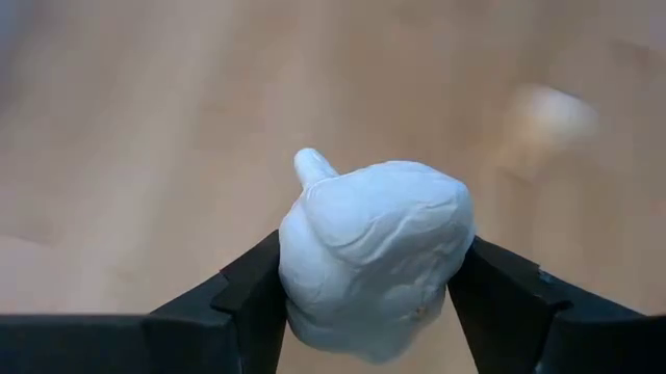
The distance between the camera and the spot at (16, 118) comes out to 20.6 cm.
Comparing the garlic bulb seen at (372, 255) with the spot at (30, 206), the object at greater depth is the spot at (30, 206).
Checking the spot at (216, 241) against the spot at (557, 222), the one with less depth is the spot at (216, 241).
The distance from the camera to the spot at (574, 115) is 26.5 cm.
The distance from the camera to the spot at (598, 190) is 25.2 cm.
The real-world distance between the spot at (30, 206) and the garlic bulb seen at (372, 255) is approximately 22.3 cm.
